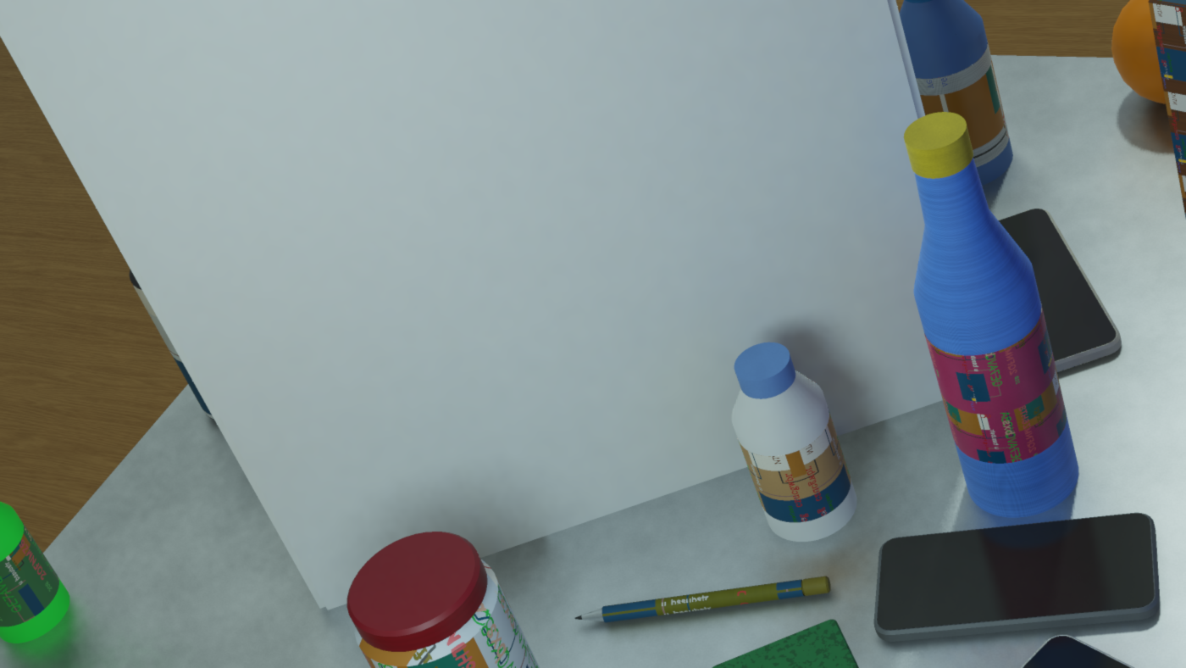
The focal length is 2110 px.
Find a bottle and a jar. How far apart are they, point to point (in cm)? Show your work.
Bottle: at (790, 446), depth ≈ 110.6 cm
Jar: at (435, 608), depth ≈ 100.9 cm
Difference in the image plane ≈ 19.3 cm
Depth difference = 110.6 - 100.9 = 9.7 cm
Total distance = √(difference in the image plane² + depth difference²) = √(19.3² + 9.7²) = 21.6 cm
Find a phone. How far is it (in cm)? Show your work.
Position in the image: (1017, 577)
Opposite edges: (875, 589), (1157, 564)
Span in the image = √((1157 - 875)² + (589 - 564)²) = 283 px
True span ≈ 14.2 cm
Distance from the camera = focal length × true span / span in the image = 2110 × 14.2 / 283 = 105.9 cm
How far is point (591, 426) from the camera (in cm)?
117.6
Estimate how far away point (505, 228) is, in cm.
109.2
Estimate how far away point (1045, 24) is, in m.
2.907
